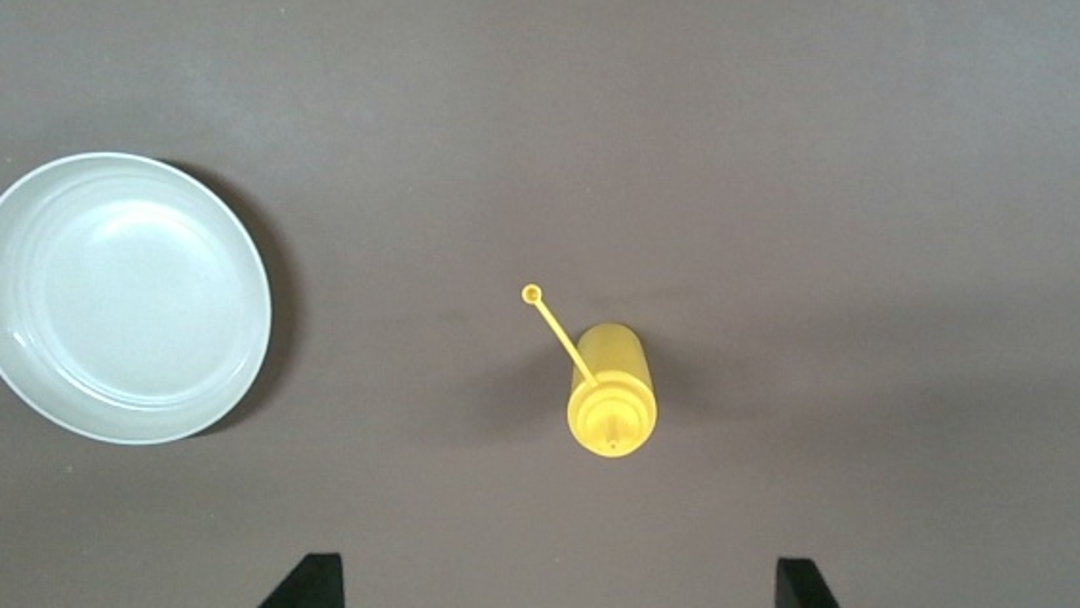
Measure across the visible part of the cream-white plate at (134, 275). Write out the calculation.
Real size: about 19.7 cm
Edge pixels: (136, 157), (136, 443)
Size in the image = 443 - 157 = 286 px
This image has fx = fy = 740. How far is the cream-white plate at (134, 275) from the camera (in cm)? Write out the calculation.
Distance = focal length * real size / size in the image = 740 * 19.7 / 286 = 51.0 cm
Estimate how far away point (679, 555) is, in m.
0.555
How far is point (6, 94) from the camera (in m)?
0.490
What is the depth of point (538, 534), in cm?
55.0
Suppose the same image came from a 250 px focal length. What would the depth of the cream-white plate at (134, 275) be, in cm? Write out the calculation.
Distance = focal length * real size / size in the image = 250 * 19.7 / 286 = 17.2 cm
